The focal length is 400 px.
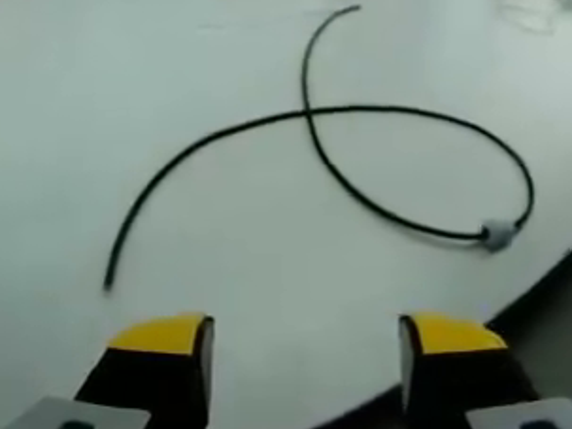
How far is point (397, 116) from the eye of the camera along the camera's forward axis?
0.441 metres

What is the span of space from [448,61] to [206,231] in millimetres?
467

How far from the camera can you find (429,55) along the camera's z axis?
0.561 meters

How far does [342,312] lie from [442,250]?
0.344 feet

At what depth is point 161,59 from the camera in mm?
496

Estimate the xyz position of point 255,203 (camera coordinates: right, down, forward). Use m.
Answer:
(-0.026, -0.009, 0.339)

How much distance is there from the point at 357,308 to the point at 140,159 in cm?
23.9

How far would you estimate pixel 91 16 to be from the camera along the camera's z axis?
1.969 feet

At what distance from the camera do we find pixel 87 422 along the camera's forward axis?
0.062m

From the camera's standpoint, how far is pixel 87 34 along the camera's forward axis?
54.6 cm

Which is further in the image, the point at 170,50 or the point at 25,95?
the point at 170,50

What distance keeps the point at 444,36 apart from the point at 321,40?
245 millimetres

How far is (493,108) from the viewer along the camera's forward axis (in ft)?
1.540

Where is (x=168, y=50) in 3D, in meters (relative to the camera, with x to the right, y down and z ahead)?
(-0.170, -0.227, 0.516)

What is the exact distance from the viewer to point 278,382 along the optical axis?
9.38 inches

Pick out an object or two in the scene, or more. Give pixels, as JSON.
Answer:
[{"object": "cable gland", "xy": [501, 237]}]

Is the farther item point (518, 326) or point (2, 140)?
point (2, 140)

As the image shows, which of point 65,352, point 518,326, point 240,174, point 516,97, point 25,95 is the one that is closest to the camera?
point 65,352
